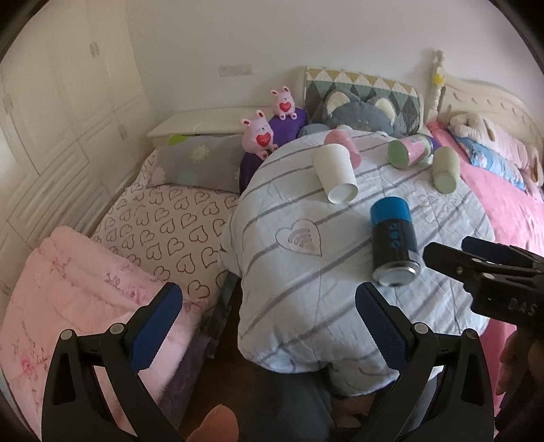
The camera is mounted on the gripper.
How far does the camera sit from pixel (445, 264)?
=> 10.3cm
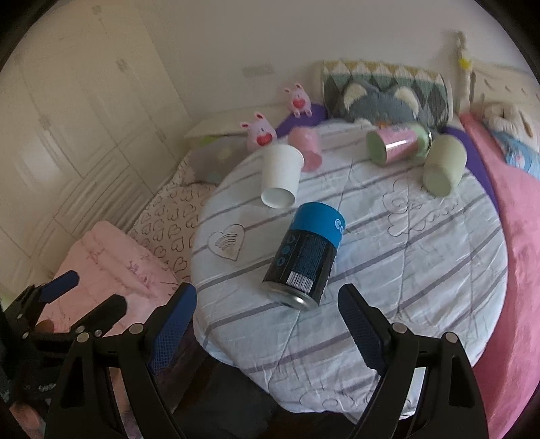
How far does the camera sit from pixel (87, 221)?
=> 119.2cm
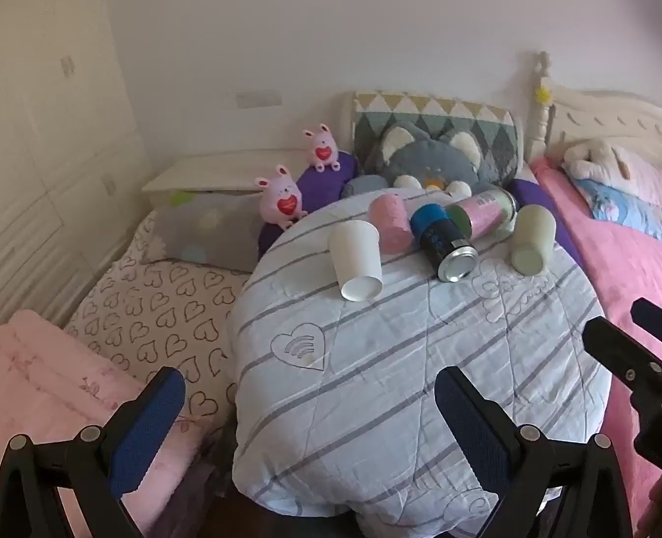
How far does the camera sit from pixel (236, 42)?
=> 112.1cm
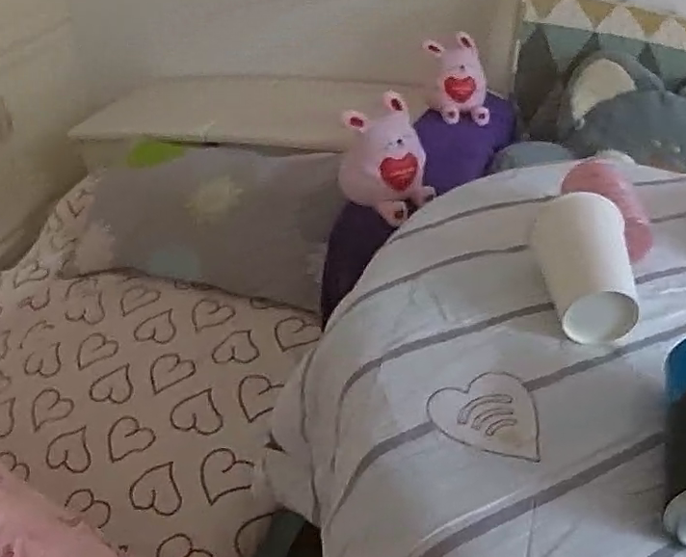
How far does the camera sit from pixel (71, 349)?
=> 104.7cm
